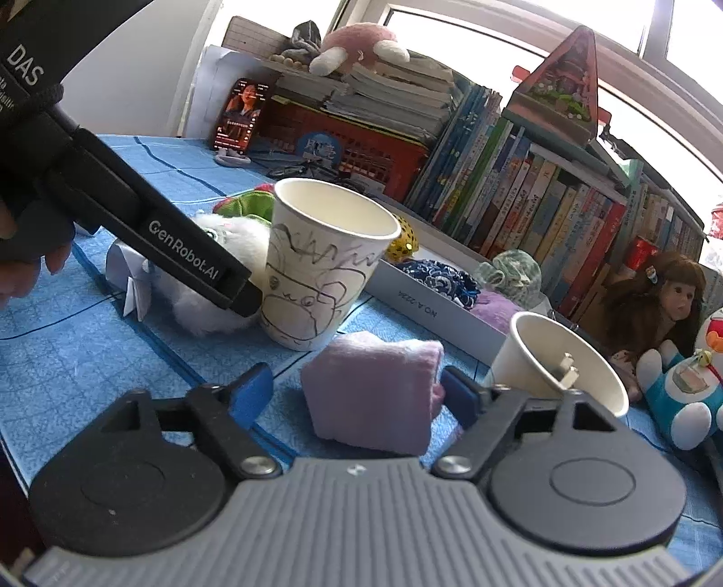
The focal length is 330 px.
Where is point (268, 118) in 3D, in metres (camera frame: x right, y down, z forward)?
(-0.183, -0.348, 0.619)

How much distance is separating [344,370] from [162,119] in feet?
1.876

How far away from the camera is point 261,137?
0.626 metres

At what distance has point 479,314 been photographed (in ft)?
0.997

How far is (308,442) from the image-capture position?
0.149m

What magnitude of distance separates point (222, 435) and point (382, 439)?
0.319 feet

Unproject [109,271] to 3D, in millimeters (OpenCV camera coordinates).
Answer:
(-154, -10, 168)

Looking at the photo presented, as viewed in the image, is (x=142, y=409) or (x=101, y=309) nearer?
(x=142, y=409)

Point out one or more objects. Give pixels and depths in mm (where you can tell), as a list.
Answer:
- plain paper cup (555,359)
- folded lilac cloth (374,389): 142 mm

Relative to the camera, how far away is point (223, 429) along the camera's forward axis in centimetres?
6.8

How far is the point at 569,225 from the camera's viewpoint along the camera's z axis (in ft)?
1.650

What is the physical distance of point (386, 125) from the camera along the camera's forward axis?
517 mm

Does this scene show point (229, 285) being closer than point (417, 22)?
Yes

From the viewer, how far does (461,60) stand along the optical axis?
2.158 feet

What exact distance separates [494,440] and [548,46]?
845 mm

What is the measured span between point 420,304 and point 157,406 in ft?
0.756

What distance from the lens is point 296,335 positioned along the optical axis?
7.84 inches

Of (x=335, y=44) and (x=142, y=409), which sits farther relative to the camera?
(x=335, y=44)
